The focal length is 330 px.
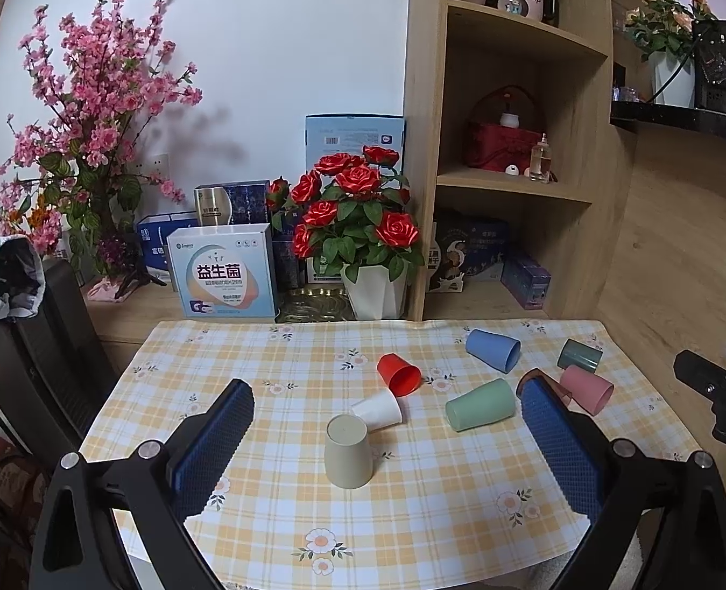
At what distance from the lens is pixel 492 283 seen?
39.25 inches

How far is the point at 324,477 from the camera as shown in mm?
417

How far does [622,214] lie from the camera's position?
62.1 centimetres

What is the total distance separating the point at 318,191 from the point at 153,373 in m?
0.502

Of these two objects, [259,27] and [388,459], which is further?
[259,27]

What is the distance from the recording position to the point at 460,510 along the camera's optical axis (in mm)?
363

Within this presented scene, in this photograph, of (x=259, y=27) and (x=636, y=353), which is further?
(x=259, y=27)

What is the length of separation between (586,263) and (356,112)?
741mm

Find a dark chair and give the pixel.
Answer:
(37, 357)

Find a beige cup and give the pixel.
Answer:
[349,452]

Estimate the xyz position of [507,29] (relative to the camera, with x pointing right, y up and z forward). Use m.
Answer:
(0.293, 0.558, 0.479)

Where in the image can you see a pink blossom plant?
(85, 131)

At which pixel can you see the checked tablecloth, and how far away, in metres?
[431, 519], 0.356 metres

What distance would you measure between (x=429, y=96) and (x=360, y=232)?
0.296m

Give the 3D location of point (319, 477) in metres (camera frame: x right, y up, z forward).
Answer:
(-0.064, -0.258, 0.417)

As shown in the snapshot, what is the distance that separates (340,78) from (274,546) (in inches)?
40.47

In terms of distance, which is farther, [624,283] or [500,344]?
[624,283]

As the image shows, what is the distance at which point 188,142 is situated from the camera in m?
0.846

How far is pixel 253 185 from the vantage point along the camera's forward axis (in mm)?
766

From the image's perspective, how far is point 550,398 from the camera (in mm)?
90

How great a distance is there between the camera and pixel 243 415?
10.4 centimetres
